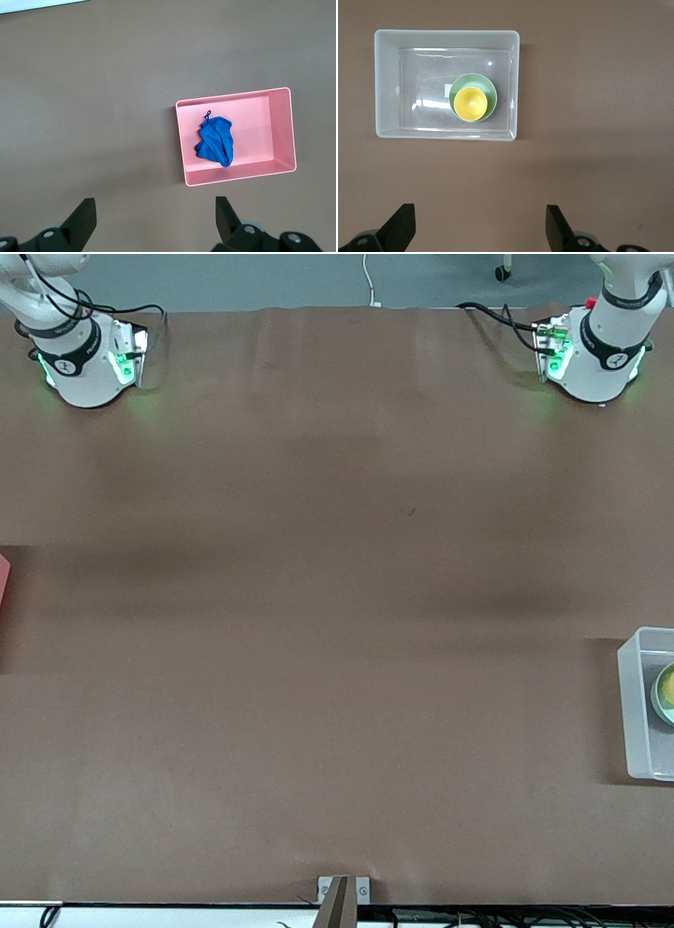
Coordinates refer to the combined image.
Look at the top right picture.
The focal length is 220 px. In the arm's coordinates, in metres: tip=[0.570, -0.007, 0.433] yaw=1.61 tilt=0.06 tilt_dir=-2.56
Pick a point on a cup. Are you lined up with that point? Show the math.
Cup: at (470, 103)
Spot straight below the gripper: (495, 150)
Error right in the picture ≈ -0.055 m
Error up in the picture ≈ 0.121 m
Picture right, in the arm's axes = (cos(yaw), sin(yaw)) = (cos(1.61), sin(1.61)) = (-0.039, 0.999)
Picture up, in the arm's axes = (-sin(yaw), cos(yaw)) = (-0.999, -0.039)
Move = error right × picture right + error up × picture up = -0.055 × (-0.039, 0.999) + 0.121 × (-0.999, -0.039) = (-0.119, -0.060) m
Target = tip + move = (0.570, -0.007) + (-0.119, -0.060) = (0.451, -0.067) m
Distance to move = √((-0.119)² + (-0.060)²) = 0.133 m
Lined up (within 0.02 m)? 0.133 ≥ 0.02, so no
